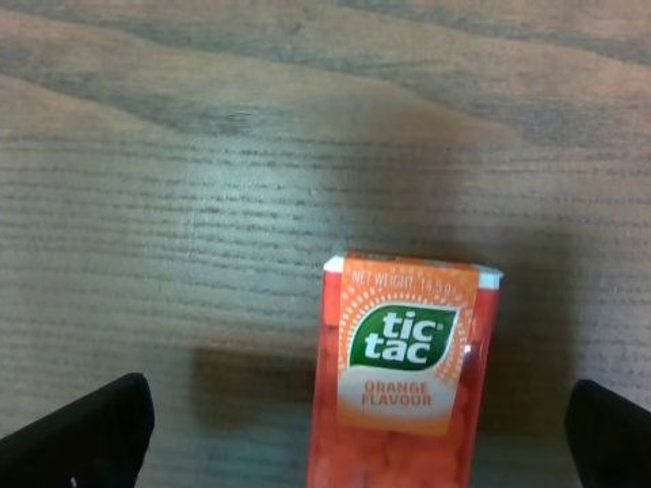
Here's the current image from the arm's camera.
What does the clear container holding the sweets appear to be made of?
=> It looks like see-through plastic.
So is the orange candy box at pixel (x=403, y=373) further from the camera than 0.18 meters, would you say? (Y/N)
=> N
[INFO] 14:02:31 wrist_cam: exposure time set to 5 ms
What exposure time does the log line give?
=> 5 ms
the depth at the spot at pixel (x=206, y=332)?
=> The spot at pixel (x=206, y=332) sits 0.112 meters from the camera.
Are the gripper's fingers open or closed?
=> Open, with a gap between them.
What's the depth of the spot at pixel (x=26, y=111) in this frame?
=> The spot at pixel (x=26, y=111) sits 0.113 meters from the camera.
Would you say the spot at pixel (x=144, y=387) lies more than 0.056 meters from where the camera is? (Y/N)
=> Y
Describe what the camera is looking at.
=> A small orange pack of Tic Tac sweets sits on a brownish-grey surface with a wood grain pattern. Two black gripper fingers reach in from the lower left and lower right, one on each side of the pack. Soft shadows fall on the surface around it.
